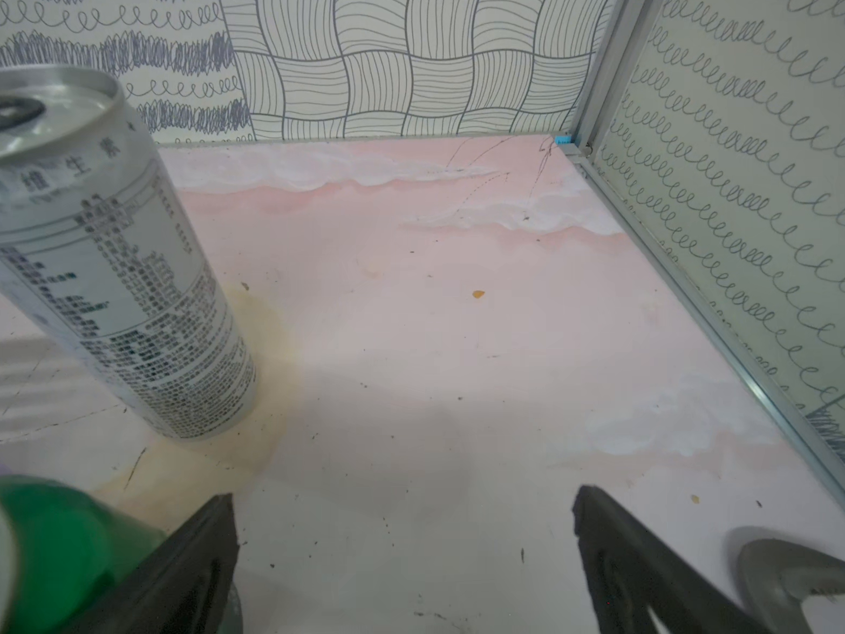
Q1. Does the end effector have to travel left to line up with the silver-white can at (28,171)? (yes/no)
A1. Yes

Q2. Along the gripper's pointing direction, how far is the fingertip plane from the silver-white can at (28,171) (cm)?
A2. Approximately 2.6 centimeters

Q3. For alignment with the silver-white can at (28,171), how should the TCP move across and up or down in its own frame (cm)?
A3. Left 8.9 centimeters, up 7.5 centimeters

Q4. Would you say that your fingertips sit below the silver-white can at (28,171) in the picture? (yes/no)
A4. Yes

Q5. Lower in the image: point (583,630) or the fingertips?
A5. Point (583,630)

